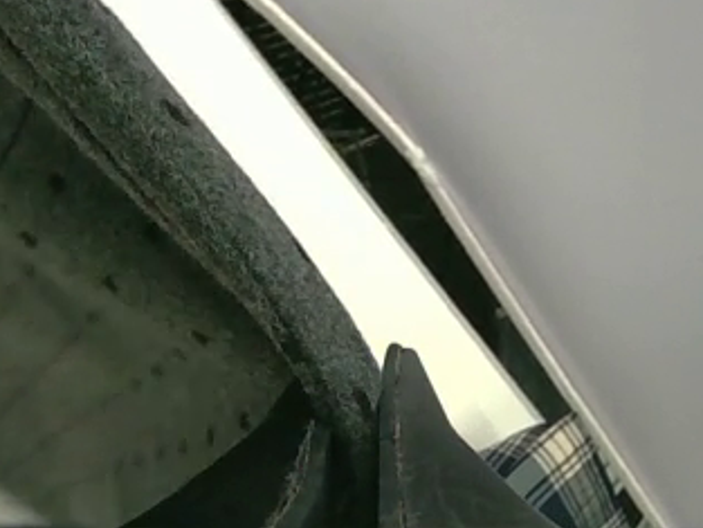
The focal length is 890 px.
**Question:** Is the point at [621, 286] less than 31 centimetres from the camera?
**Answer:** no

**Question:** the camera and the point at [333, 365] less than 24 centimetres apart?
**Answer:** yes

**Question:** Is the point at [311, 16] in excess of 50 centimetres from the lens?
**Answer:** yes

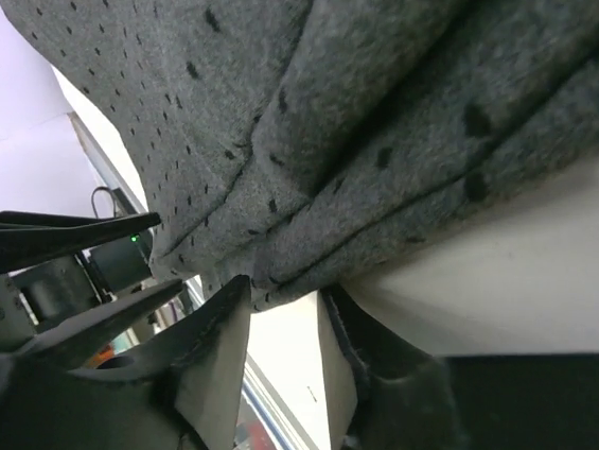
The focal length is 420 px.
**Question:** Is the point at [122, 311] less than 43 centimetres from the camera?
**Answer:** yes

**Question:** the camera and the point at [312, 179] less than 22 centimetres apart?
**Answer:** yes

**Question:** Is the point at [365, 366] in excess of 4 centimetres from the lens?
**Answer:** yes

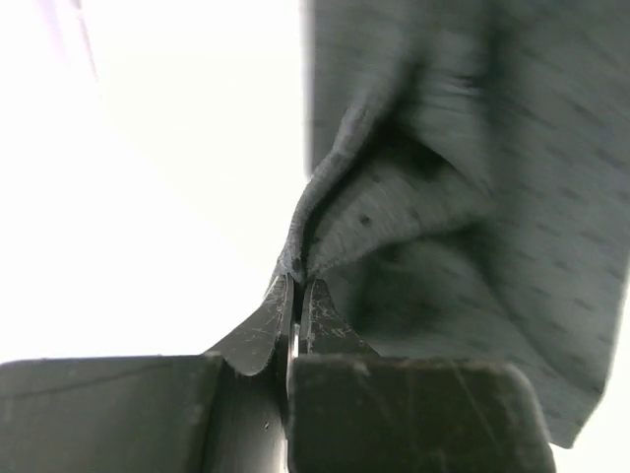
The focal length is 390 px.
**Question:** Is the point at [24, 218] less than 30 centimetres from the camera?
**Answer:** no

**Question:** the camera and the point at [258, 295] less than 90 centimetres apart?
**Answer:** yes

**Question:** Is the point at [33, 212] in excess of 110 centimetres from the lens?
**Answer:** no

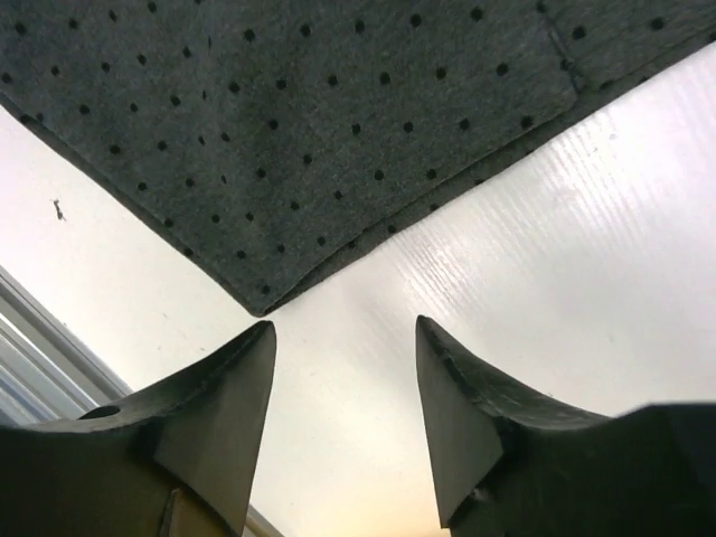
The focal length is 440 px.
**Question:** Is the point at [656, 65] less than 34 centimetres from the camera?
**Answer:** yes

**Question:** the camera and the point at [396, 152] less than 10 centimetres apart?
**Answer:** no

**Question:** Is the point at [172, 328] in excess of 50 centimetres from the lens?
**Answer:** no

